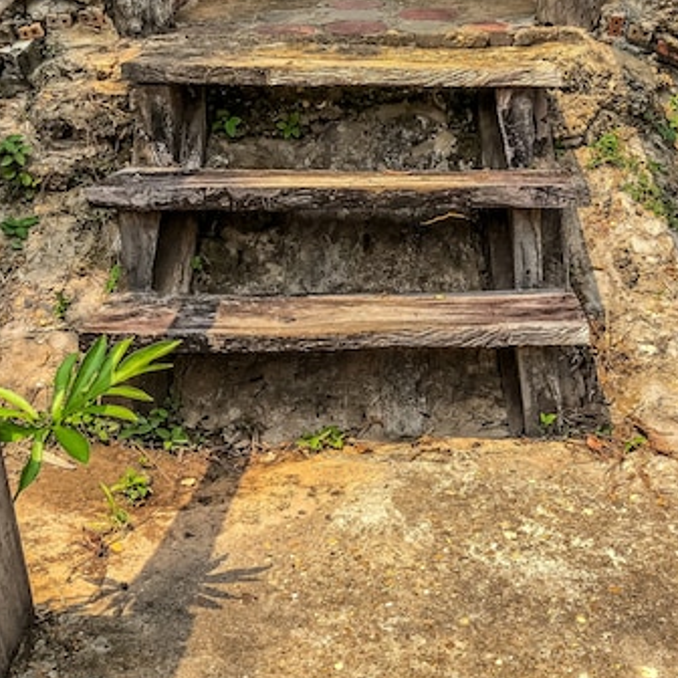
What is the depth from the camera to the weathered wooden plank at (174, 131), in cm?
313.5
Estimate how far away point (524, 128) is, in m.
3.105
